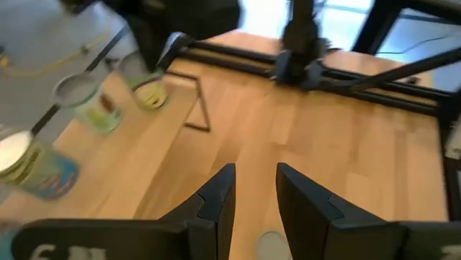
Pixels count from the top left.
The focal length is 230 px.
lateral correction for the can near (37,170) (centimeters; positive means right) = -26.0
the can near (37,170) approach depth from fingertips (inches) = 6.4
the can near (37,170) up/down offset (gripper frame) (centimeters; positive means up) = -9.1
